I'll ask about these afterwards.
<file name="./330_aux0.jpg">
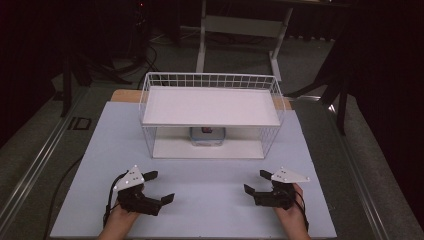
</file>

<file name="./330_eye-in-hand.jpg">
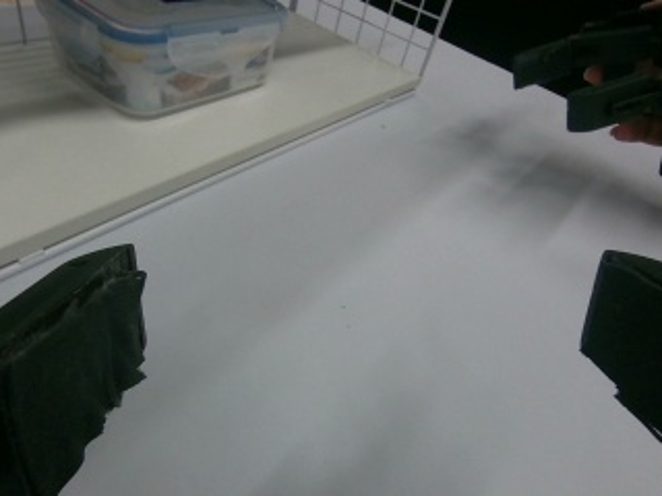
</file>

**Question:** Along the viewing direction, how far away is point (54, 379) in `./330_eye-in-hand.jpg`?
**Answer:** ~61 mm.

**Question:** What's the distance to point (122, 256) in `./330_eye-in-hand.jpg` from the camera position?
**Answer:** ~83 mm.

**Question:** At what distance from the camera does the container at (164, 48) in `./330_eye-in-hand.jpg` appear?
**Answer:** ~222 mm.

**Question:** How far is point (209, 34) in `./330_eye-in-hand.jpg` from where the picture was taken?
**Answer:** ~237 mm.

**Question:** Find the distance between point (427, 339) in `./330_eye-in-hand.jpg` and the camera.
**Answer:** ~202 mm.

